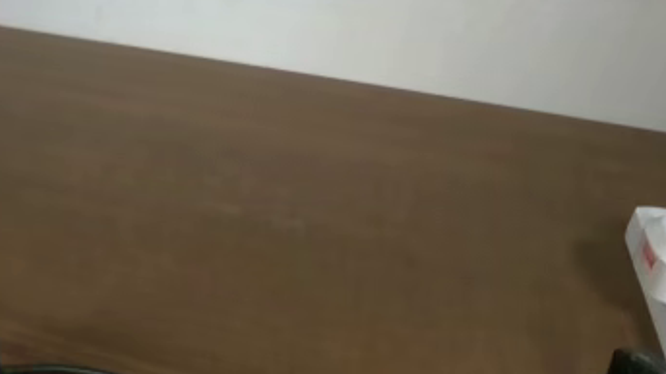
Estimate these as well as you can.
Where along the depth axis is the point at (299, 305), counting from the camera, in cm? Roughly is fine. around 36 cm
Where along the depth axis is the point at (333, 260), counting from the camera, in cm? Roughly is fine. around 40 cm
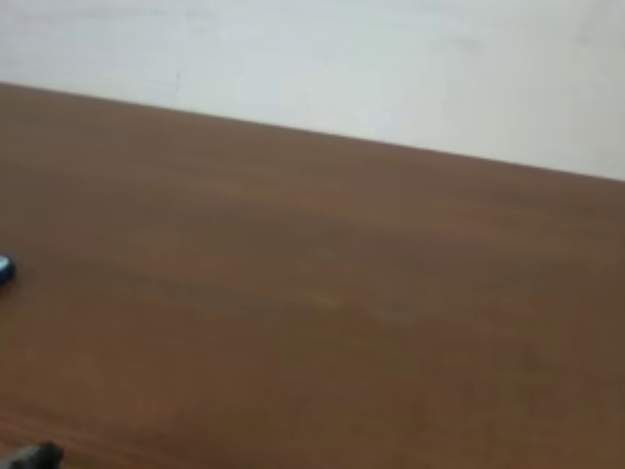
Where along the depth axis is the point at (100, 225), counting from the camera, in cm? Roughly is fine. around 51 cm
Where along the depth axis is the point at (304, 344), counting from the camera, in cm? Roughly is fine. around 40 cm
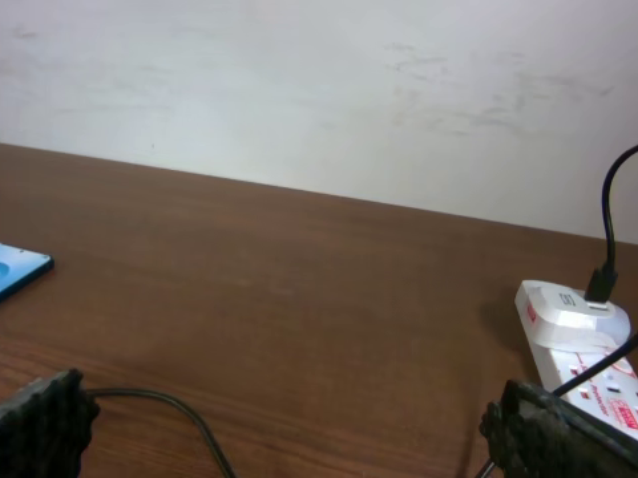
Where along the depth axis is the point at (48, 314), counting from the camera, in cm? Roughly is fine. around 35 cm
Where along the depth axis is the point at (230, 130), counting from the camera, in cm? Roughly is fine. around 62 cm
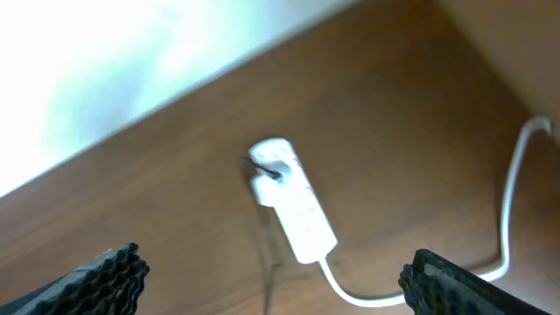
Where along the depth axis is the point at (526, 30), counting from the camera, in cm? Roughly is fine. around 38 cm
Where along the depth axis is the point at (73, 240), counting from the camera, in cm? Roughly is fine. around 56 cm
